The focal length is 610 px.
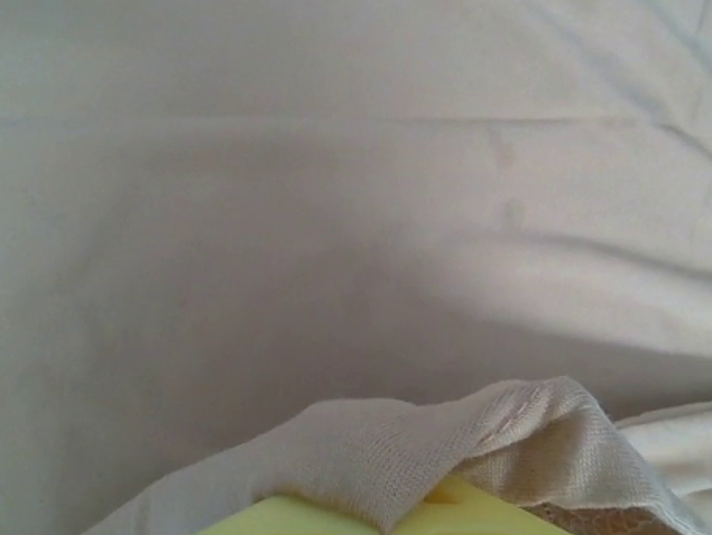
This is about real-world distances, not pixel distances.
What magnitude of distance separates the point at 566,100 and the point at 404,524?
0.208m

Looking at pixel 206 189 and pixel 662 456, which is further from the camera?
pixel 662 456

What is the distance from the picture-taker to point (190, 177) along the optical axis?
20.9cm

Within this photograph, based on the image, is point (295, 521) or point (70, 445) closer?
point (295, 521)

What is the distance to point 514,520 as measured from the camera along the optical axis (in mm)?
72

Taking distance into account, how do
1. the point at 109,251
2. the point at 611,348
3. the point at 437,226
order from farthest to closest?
the point at 611,348
the point at 437,226
the point at 109,251

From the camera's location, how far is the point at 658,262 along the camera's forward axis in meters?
0.256

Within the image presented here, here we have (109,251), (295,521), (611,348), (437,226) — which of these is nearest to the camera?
(295,521)

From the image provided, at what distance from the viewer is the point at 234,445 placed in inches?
8.64

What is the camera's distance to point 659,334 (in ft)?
0.849

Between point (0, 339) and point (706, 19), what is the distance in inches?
11.67

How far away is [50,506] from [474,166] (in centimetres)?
19.2

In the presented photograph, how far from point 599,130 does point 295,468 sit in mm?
211

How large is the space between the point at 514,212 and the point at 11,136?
17.7cm

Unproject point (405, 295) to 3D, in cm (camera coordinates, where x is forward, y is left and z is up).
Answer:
(23.0, -1.9, -1.1)

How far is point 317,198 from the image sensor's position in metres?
0.220

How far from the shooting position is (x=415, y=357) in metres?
0.233

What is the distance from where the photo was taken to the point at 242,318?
8.54 inches

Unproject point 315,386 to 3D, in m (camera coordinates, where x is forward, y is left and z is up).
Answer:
(0.225, 0.015, -0.043)

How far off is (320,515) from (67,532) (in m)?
0.175

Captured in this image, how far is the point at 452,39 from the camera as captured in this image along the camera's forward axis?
0.226m

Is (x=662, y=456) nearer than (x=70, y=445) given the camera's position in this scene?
No

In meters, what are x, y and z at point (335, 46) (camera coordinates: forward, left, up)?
(0.217, 0.007, 0.078)
